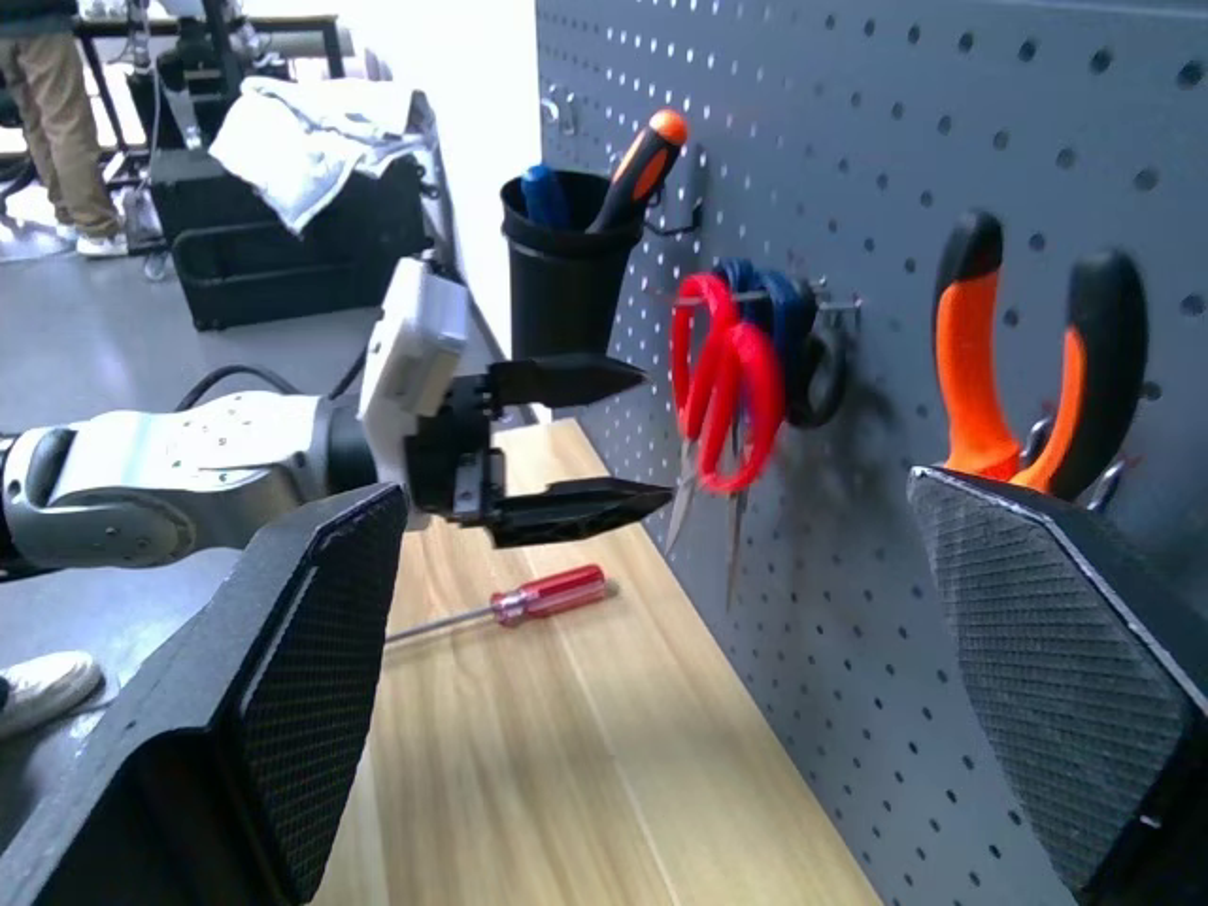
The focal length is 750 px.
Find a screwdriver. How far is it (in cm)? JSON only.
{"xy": [648, 161], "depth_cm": 38.7}
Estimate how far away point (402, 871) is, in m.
0.379
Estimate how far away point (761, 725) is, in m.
0.449
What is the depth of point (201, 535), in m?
0.324
